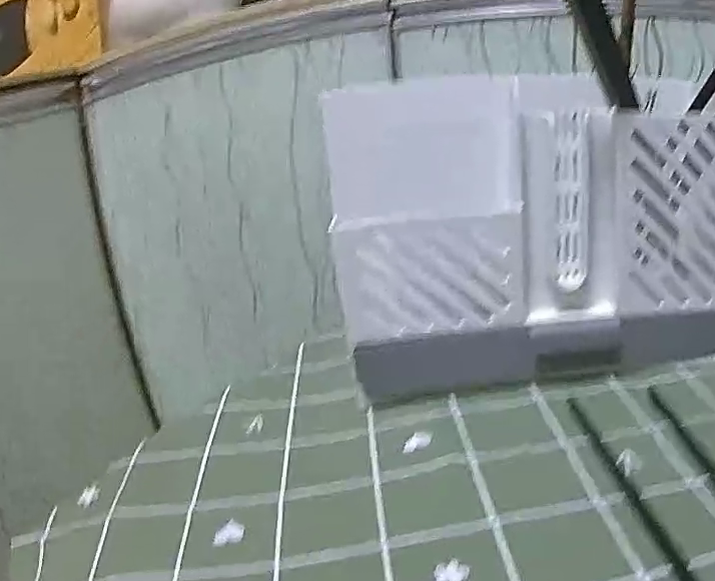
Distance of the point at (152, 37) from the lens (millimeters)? 754 mm
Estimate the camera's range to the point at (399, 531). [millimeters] 252 mm
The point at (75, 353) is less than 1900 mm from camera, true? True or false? True
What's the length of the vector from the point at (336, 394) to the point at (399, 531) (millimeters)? 146 mm
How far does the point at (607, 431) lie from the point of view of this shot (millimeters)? 294 mm
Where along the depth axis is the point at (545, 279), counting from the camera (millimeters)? 342 mm
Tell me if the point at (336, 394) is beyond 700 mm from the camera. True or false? False
